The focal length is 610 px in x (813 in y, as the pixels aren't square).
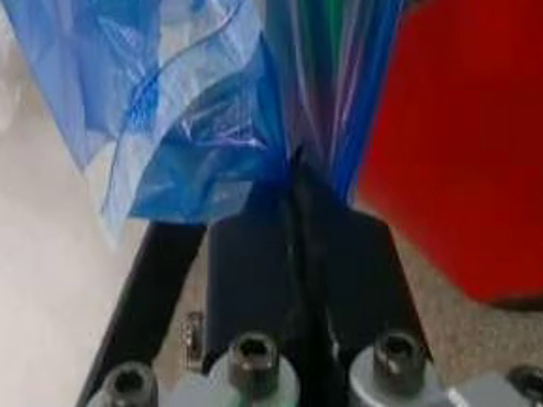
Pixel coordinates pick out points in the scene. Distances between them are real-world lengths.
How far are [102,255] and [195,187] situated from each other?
38.8 cm

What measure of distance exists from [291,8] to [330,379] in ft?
0.181

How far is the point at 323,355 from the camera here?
0.098 metres

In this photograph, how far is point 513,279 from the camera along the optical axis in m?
0.290

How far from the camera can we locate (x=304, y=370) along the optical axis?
0.326 ft

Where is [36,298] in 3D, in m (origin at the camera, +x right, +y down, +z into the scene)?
(-0.180, 0.055, 0.461)

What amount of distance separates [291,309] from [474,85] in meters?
0.144

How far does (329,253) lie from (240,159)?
0.088 feet

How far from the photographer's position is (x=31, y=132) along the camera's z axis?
45.4cm

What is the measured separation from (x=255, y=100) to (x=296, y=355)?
43 millimetres

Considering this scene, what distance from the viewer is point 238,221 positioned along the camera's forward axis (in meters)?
0.121

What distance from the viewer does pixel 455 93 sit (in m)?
0.223

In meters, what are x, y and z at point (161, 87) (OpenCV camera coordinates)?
(-0.022, -0.018, 0.123)

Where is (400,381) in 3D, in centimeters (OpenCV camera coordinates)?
(1.8, 1.9, 8.8)

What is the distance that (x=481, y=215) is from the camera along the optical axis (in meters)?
0.267

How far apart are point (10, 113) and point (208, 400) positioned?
37.7 cm

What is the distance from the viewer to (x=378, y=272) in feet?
0.359

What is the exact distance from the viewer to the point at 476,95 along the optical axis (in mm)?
224
